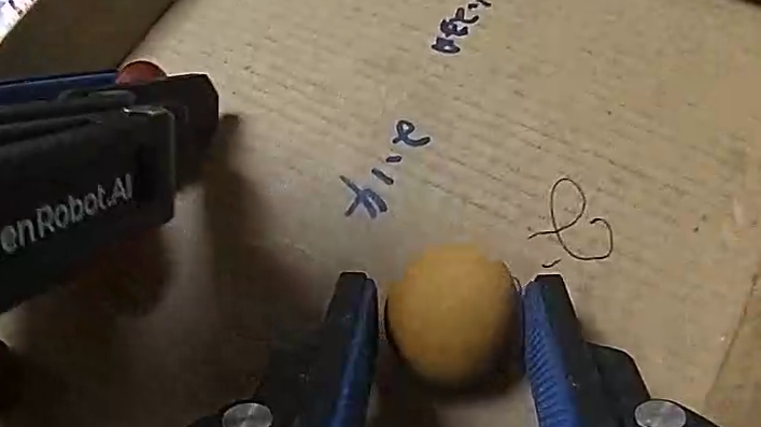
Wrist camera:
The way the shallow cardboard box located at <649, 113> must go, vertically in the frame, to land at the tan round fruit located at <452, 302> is down.
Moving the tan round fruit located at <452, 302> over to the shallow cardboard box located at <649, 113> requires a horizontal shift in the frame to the right.
